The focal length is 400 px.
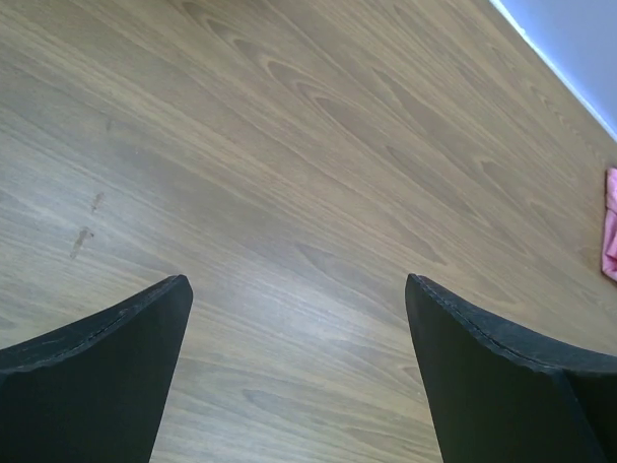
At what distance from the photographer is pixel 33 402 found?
6.8cm

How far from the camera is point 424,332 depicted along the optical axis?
0.130m

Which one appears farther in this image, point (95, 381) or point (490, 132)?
point (490, 132)

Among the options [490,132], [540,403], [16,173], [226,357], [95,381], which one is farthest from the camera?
[490,132]

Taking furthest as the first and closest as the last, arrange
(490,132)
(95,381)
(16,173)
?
(490,132)
(16,173)
(95,381)

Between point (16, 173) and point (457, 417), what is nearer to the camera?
point (457, 417)

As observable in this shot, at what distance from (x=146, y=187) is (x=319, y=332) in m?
0.197

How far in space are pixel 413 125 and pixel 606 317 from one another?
0.462 m

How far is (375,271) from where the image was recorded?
409 millimetres

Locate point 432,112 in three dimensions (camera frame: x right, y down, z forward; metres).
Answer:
(0.149, -0.143, 0.475)

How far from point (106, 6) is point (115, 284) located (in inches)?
8.57

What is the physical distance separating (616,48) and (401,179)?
1.405ft

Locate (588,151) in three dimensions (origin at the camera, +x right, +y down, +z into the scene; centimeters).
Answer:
(45.9, -13.1, 64.2)

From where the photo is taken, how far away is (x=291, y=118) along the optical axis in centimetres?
38.2

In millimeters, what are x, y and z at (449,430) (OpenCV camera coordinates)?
(39, 55, 107)

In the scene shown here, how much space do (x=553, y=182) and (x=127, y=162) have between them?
57.5cm

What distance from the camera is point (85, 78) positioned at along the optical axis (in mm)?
302

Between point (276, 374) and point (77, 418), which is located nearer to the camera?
point (77, 418)

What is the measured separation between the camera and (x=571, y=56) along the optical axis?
1.997ft

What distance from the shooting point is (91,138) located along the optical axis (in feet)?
0.980

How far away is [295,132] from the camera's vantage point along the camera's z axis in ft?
1.256

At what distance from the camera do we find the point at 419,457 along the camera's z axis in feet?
1.342

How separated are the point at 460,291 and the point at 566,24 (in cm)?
43.2
